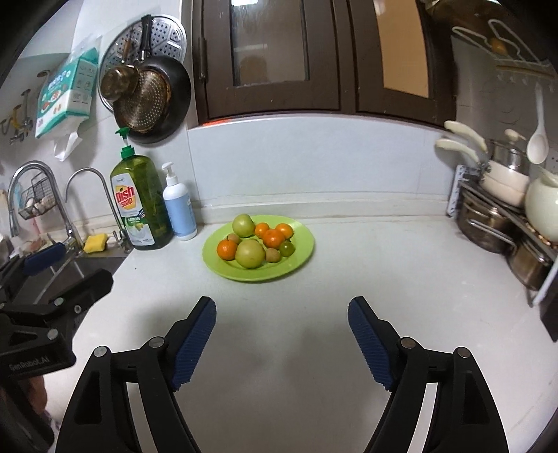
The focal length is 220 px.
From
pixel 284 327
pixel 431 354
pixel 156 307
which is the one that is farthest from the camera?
pixel 156 307

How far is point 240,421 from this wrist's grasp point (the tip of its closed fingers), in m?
0.17

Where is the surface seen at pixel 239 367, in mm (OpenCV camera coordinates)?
(-52, 157, 226)

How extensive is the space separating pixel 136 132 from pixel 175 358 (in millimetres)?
528

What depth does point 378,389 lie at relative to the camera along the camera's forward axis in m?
0.18

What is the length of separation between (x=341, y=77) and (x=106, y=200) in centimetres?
76.4

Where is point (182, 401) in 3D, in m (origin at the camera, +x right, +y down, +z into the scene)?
(-0.118, 0.191, 0.179)

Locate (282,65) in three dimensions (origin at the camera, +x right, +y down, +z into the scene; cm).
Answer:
(0.1, -43.7, 40.8)

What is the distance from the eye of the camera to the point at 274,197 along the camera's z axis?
0.52 meters

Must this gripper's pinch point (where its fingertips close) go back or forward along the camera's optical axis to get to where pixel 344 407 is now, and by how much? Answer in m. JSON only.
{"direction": "forward", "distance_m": 0.044}

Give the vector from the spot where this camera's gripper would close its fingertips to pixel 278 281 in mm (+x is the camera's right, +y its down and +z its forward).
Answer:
(-6, 34, 225)

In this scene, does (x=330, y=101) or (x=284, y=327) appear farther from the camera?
(x=330, y=101)

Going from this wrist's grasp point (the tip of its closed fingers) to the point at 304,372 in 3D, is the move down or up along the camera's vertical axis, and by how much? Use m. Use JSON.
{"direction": "down", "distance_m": 0.120}

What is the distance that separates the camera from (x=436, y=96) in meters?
0.40

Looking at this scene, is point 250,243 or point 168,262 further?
point 168,262

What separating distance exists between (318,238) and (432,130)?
0.44 m

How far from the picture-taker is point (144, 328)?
0.27 metres

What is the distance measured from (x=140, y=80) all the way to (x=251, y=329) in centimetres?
55.1

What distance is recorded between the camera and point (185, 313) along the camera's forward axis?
0.983 ft

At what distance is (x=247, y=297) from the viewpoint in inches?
12.88

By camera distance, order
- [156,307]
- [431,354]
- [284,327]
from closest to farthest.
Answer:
[431,354] → [284,327] → [156,307]

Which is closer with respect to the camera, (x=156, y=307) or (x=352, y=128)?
(x=156, y=307)

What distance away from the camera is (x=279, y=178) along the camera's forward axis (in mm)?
497

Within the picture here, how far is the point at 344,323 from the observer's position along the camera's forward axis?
27.5 cm

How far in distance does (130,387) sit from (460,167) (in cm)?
83.5

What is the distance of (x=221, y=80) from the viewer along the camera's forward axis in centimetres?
41.4

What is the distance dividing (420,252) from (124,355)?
1.604 feet
